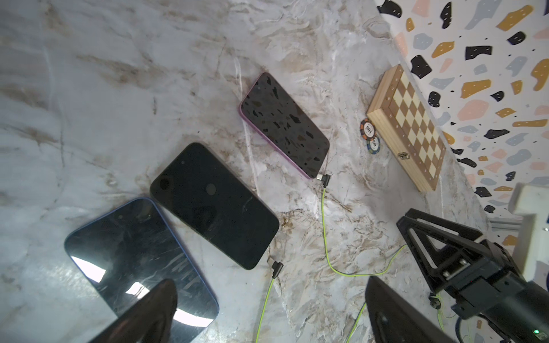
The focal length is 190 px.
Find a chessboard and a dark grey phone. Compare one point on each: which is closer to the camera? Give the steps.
Chessboard: pixel (397, 113), depth: about 36.5 cm
Dark grey phone: pixel (126, 251), depth: about 17.3 cm
Compare the depths: 17.3 < 36.5
Answer: dark grey phone
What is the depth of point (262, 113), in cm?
24.7
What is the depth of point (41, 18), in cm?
16.0
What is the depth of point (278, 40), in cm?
27.6
